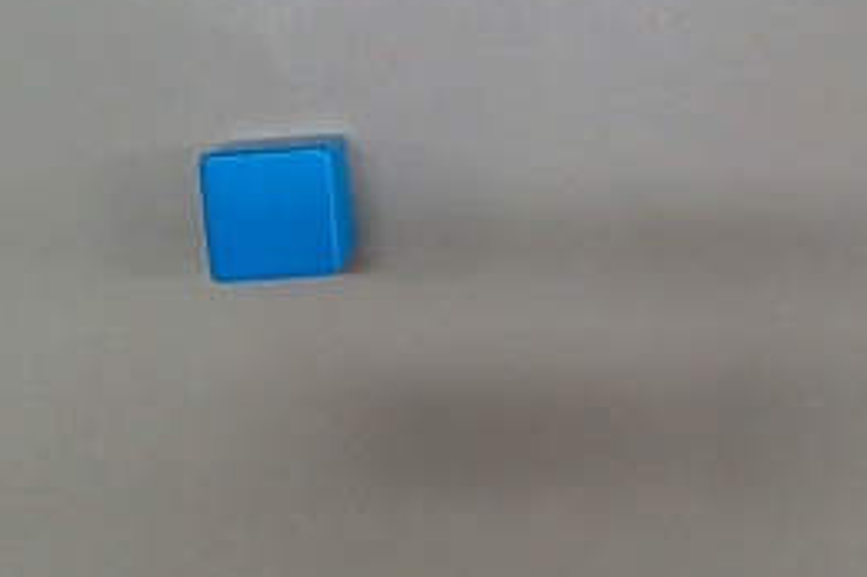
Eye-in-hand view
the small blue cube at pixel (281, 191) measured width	6 centimetres
